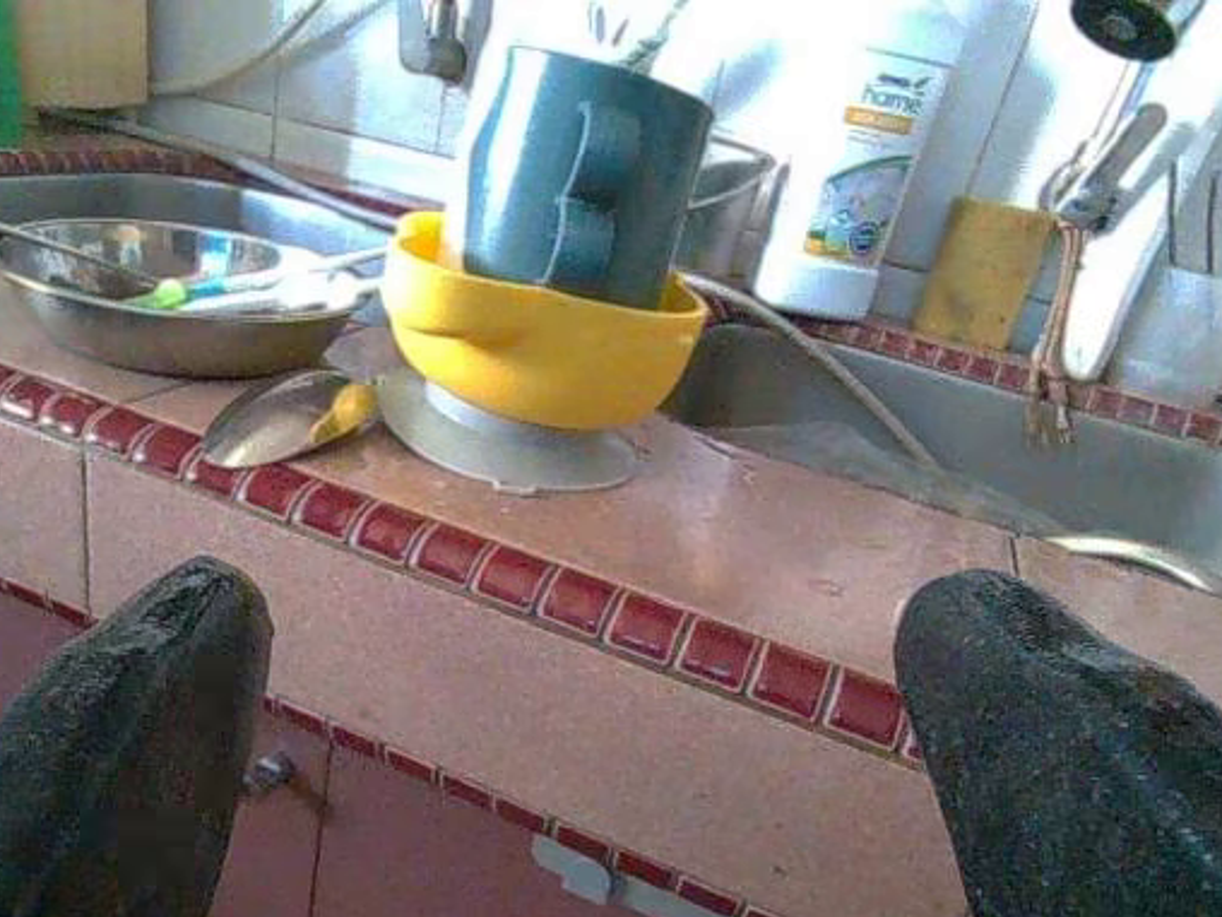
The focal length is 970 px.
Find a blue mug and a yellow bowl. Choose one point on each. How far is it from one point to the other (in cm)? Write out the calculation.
Blue mug: pixel (585, 155), depth ≈ 26.1 cm
Yellow bowl: pixel (537, 355), depth ≈ 28.5 cm
Gap in the image plane ≈ 5.1 cm
Depth gap = 28.5 − 26.1 = 2.4 cm
Total distance = √(gap in the image plane² + depth gap²) = √(5.1² + 2.4²) = 5.6 cm
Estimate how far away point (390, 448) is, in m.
0.322
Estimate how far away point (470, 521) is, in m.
0.286
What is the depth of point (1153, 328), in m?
0.610
